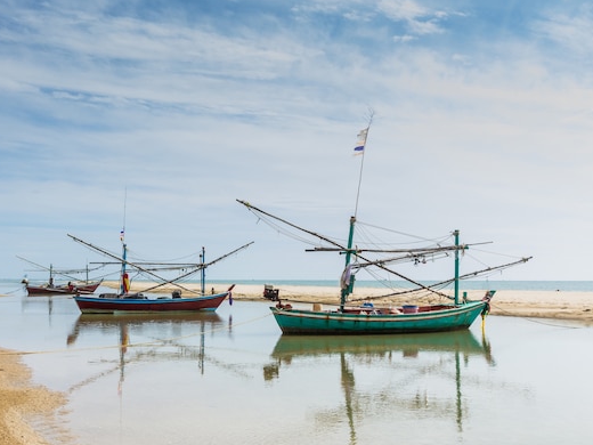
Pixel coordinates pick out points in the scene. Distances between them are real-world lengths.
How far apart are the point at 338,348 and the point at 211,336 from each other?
8.79 m

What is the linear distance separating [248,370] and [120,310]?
2909 centimetres

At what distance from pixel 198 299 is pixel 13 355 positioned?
2748 centimetres

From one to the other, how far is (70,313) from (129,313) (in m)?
6.11

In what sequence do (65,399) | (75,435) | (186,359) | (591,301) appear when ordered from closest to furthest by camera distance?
(75,435) < (65,399) < (186,359) < (591,301)

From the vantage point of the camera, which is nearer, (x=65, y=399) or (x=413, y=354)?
(x=65, y=399)

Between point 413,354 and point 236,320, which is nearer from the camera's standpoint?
point 413,354

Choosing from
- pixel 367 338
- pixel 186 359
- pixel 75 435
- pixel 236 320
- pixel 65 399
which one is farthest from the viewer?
pixel 236 320

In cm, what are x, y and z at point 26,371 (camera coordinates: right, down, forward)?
(-949, 524, 1945)

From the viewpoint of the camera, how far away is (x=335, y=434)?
12941 millimetres

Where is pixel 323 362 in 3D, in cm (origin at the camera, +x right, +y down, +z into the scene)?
(111, 583, 2354)

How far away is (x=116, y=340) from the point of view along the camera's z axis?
29.9m

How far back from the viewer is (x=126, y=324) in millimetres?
40290

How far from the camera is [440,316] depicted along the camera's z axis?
3424 cm

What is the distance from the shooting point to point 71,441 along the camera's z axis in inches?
458

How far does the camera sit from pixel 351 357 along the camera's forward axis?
24.9 metres

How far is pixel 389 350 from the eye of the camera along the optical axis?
27.4m

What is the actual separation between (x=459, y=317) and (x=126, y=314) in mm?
27438

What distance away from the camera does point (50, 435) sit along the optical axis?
11.9 meters

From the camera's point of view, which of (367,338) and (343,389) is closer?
(343,389)

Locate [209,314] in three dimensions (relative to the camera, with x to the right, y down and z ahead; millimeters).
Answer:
(-7845, 8272, 50380)

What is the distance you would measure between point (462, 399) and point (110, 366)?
1270 centimetres

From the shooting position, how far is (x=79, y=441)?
38.3 ft
